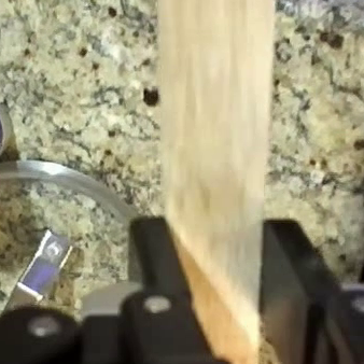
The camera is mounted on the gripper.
From where this photo was taken, how far away is the spoon at (215, 27)?
About 6.2 in.
Estimate how far from the lens the spot at (223, 286) is.
About 6.8 in.
Is the distance from the camera to the spot at (35, 135) greater than the distance to the spot at (65, 321)? Yes or no?
Yes.
